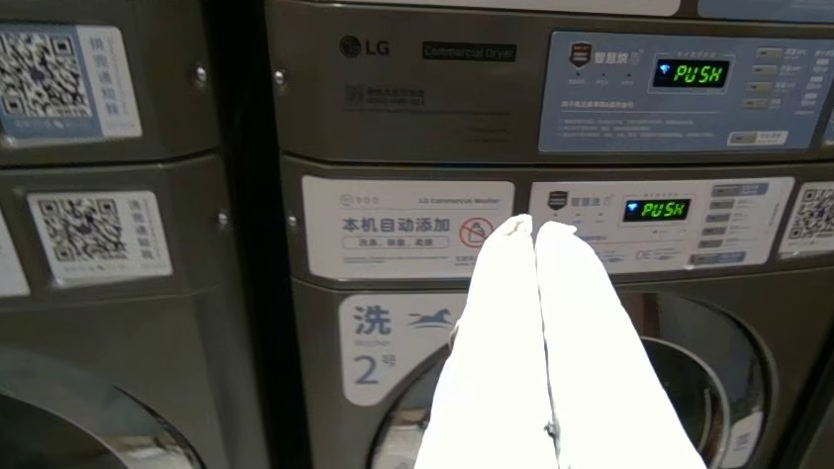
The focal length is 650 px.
need width of the square code sticker seen at (102, 233)
Measure in cm.
Answer: 10.2
How far is the square code sticker seen at (102, 233) from the QR sticker seen at (32, 57)? Measure in cm.
Answer: 15.3
Which object lies further away from the lens, the square code sticker seen at (102, 233) or the QR sticker seen at (32, 57)?
Answer: square code sticker
